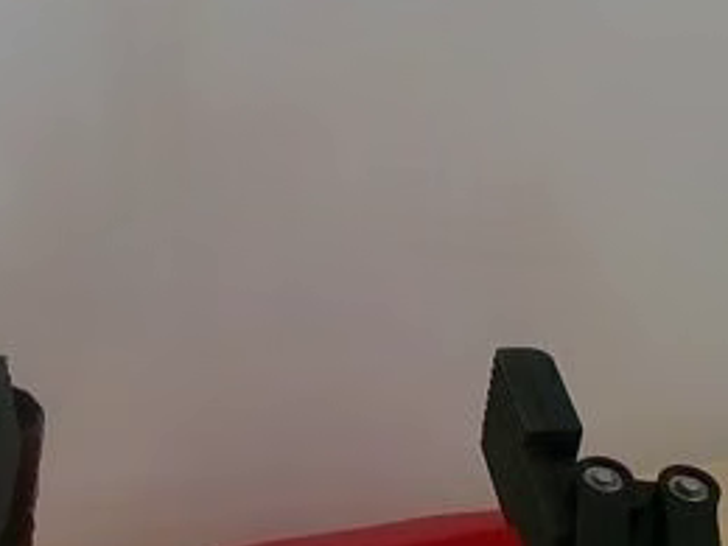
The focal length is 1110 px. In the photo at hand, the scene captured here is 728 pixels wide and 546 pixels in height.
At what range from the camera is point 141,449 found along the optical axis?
0.416m

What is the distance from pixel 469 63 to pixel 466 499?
0.202 metres

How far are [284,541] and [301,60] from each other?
0.200m

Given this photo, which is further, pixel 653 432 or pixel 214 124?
pixel 653 432

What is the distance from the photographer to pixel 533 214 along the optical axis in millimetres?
490

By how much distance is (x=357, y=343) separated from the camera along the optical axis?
459 mm

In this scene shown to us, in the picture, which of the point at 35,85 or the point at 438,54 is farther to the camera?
the point at 438,54

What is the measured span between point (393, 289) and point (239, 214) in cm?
8.3

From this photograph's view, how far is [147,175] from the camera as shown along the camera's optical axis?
15.15 inches

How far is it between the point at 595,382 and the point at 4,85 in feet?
1.051

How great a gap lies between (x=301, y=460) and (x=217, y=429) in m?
0.045

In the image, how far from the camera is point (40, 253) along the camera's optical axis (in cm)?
37.2

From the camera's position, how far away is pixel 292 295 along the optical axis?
1.425 feet

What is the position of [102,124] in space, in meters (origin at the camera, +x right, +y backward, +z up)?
(-0.090, -0.371, 0.051)

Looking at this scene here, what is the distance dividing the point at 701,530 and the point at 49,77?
272mm

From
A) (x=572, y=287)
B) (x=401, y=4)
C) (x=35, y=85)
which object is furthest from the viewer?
(x=572, y=287)

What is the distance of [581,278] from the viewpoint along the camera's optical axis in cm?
51.7

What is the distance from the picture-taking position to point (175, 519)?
435 mm

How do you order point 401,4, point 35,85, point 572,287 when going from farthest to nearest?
point 572,287 > point 401,4 > point 35,85

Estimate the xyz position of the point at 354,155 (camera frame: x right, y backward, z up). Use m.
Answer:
(-0.005, -0.431, 0.045)

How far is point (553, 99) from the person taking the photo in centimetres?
47.3

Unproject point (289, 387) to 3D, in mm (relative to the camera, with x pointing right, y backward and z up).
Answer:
(-31, -445, -46)

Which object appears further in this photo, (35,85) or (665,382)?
(665,382)
